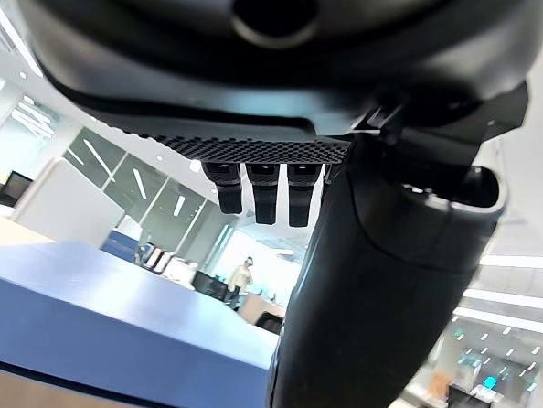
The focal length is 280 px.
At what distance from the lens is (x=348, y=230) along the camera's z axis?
5.7 centimetres

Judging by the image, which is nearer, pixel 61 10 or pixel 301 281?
pixel 61 10

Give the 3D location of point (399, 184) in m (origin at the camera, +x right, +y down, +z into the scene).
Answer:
(0.025, -0.004, 0.052)

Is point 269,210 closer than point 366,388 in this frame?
No

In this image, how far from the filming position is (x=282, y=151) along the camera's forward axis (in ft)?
0.291

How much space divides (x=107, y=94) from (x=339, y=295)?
6.3cm

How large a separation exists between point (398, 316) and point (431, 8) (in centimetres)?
5.8

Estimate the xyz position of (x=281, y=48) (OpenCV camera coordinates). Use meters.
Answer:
(0.002, -0.026, 0.047)

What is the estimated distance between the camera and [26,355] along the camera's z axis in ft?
0.514

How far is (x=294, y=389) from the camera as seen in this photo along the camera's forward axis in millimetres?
76

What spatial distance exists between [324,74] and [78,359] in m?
0.206

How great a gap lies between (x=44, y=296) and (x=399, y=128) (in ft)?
0.659

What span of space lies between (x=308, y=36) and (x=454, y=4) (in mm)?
22

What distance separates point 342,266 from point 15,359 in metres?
0.193

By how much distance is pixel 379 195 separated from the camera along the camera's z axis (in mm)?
53

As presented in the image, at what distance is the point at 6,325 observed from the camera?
154 mm

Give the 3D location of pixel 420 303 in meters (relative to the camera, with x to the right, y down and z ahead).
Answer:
(0.032, 0.022, 0.058)

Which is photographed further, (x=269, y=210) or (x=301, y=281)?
(x=269, y=210)

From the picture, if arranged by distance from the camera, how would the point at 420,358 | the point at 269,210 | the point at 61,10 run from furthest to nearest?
the point at 269,210 > the point at 420,358 > the point at 61,10

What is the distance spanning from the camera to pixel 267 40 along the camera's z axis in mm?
46

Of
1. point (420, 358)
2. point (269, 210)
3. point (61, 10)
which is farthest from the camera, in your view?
point (269, 210)

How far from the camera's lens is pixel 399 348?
0.062 m

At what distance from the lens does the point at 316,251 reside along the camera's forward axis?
0.213ft
